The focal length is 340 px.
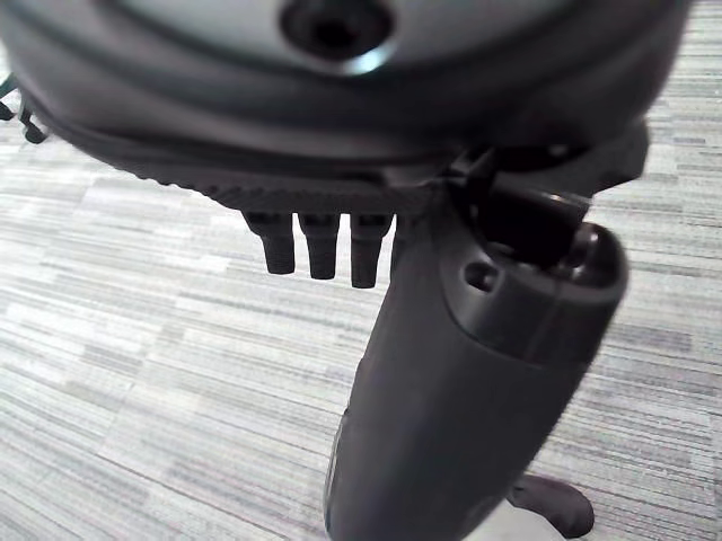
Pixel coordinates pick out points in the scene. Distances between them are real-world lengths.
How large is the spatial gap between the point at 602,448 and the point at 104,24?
2.164ft

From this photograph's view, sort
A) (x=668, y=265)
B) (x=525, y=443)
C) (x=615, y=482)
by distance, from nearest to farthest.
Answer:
(x=525, y=443) < (x=615, y=482) < (x=668, y=265)

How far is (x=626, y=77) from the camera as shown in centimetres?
4.3

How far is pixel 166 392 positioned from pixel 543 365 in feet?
2.453

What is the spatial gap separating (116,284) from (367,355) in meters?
0.908

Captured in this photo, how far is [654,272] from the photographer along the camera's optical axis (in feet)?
1.932

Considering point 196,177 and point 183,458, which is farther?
point 183,458

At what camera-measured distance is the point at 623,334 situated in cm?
55.7

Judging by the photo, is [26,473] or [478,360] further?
[26,473]

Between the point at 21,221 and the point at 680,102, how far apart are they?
69.00 inches

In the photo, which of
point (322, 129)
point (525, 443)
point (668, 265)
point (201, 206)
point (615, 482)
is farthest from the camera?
point (201, 206)

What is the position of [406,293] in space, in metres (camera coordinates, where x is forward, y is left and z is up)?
(0.076, -0.010, -0.003)

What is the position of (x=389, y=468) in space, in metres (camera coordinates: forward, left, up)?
(0.089, -0.007, -0.049)

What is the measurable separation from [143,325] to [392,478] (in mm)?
811

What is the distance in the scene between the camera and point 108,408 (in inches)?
26.12

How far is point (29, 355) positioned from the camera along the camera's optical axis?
765mm

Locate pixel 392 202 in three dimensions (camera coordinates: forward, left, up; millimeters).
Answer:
(68, -6, 16)

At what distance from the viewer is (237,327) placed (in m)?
0.688

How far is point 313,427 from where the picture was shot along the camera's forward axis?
0.570 m

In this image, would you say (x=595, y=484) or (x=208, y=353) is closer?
(x=595, y=484)

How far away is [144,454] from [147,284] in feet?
1.218

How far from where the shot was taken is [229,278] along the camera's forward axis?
74.6 cm

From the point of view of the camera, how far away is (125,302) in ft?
2.550
